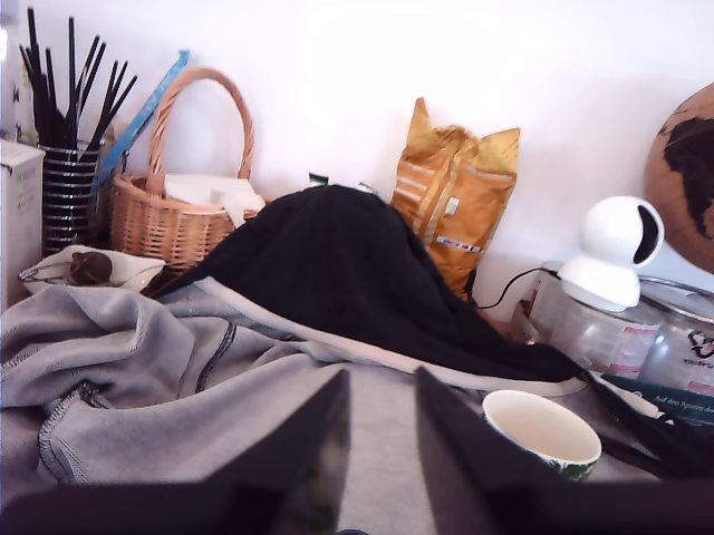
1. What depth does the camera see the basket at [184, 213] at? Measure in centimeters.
53.9 centimeters
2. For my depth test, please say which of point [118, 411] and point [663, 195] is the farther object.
point [663, 195]
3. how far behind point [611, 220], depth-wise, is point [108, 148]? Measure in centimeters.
8.8 centimeters
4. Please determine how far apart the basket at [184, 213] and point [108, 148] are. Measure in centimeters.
14.6 centimeters
